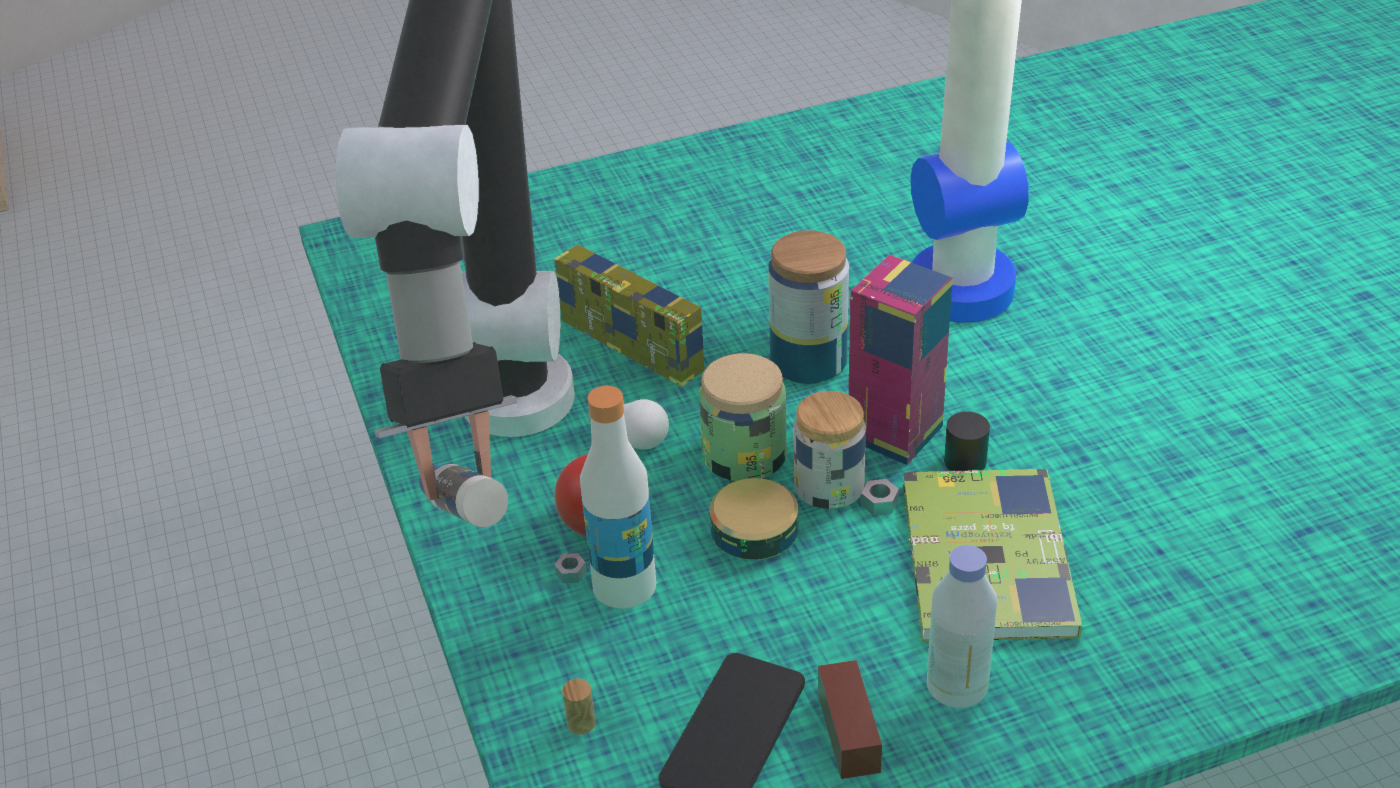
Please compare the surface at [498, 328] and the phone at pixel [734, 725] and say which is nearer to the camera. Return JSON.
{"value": "phone at pixel [734, 725]"}
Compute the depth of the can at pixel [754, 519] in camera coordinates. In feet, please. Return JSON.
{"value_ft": 5.2}
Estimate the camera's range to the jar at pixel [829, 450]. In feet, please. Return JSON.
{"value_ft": 5.2}
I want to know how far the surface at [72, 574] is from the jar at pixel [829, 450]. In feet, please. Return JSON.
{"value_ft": 5.6}
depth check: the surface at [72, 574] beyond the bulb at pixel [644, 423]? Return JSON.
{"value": true}
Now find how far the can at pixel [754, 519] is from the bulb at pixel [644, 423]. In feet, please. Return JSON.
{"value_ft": 0.6}
